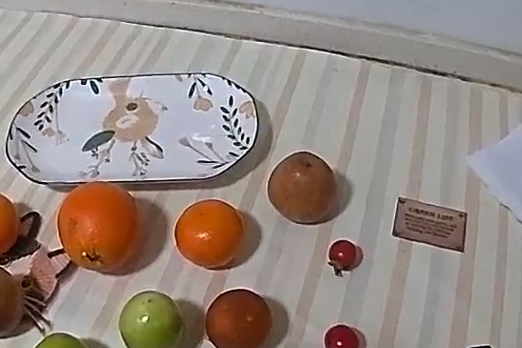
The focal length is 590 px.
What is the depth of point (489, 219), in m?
0.55
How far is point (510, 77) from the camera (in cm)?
65.5
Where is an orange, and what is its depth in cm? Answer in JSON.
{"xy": [209, 229], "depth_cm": 51.9}
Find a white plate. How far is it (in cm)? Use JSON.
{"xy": [161, 126], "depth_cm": 65.1}
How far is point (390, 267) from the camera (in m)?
0.53
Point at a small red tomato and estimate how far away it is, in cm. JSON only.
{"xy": [341, 341], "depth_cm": 47.2}
